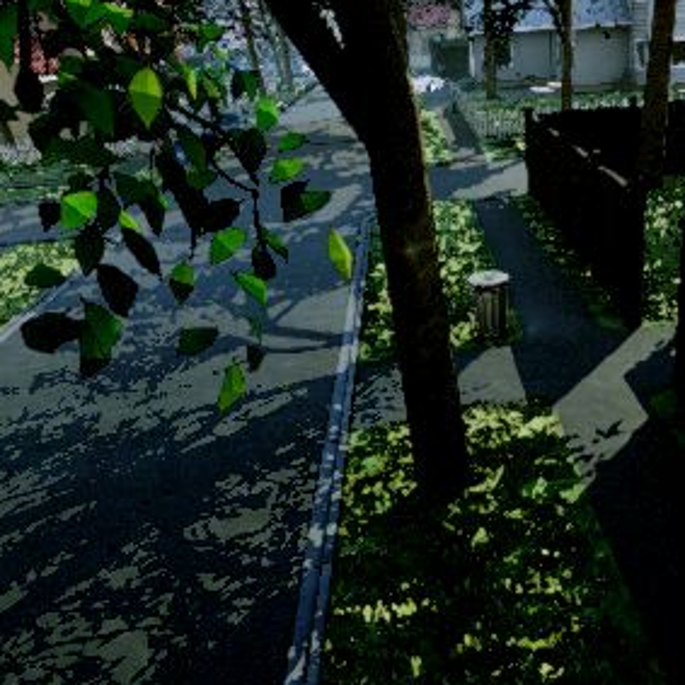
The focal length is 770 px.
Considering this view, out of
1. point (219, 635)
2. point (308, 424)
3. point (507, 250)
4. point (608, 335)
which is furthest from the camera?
point (507, 250)

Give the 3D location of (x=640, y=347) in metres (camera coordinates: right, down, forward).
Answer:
(4.57, 0.05, 11.46)

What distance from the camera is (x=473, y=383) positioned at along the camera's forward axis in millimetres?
11231

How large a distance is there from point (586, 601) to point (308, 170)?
27.2 meters

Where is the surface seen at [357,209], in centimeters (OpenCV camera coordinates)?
(65, -371, 2425)

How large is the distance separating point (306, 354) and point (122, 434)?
3371 mm

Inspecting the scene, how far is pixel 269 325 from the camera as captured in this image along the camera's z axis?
15256 millimetres

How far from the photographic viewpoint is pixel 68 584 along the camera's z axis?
8.24 meters

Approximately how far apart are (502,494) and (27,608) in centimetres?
494

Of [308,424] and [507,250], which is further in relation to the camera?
[507,250]

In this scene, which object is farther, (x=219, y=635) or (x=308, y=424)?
(x=308, y=424)

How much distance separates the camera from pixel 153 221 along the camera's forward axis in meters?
2.47

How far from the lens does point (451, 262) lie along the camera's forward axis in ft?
56.5

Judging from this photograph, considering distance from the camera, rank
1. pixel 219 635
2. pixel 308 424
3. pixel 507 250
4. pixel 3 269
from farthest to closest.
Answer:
pixel 3 269
pixel 507 250
pixel 308 424
pixel 219 635

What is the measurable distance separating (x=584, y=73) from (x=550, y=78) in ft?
27.1

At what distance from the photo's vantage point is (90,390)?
1334cm

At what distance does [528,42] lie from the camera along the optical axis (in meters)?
53.3

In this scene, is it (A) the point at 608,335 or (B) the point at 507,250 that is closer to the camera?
(A) the point at 608,335

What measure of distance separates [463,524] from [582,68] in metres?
43.4

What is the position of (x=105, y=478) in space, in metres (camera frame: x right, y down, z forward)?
(-2.92, 1.79, 10.38)

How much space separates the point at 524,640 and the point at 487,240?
13.9 m

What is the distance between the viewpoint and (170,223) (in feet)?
82.9

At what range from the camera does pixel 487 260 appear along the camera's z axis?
17220mm
